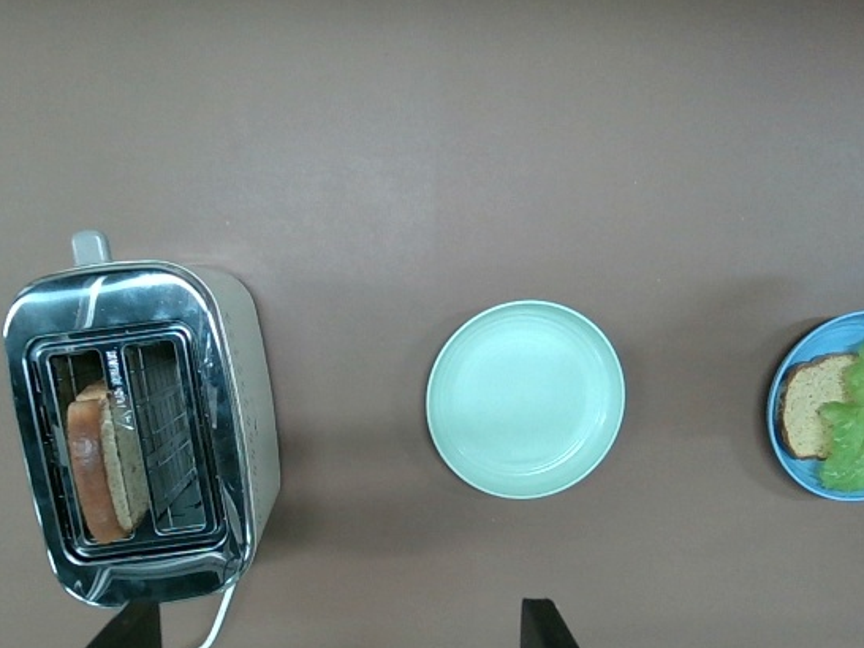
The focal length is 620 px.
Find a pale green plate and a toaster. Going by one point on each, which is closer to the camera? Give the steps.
Pale green plate: at (526, 393), depth ≈ 62.1 cm
Toaster: at (163, 333), depth ≈ 42.0 cm
Comparison: 42.0 < 62.1
Answer: toaster
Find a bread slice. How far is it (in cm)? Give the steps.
Position in the image: (814, 382)
Edge pixels: (801, 459), (822, 356)
Apparent size = sqrt((822 - 801)^2 + (459 - 356)^2) = 105 px
Actual size ≈ 10.7 cm
Depth = focal length * actual size / apparent size = 620 * 10.7 / 105 = 63.2 cm
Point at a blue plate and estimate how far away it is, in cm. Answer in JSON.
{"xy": [842, 333], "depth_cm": 62.0}
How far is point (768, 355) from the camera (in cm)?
63.0
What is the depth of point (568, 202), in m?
0.60
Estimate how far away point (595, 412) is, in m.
0.62
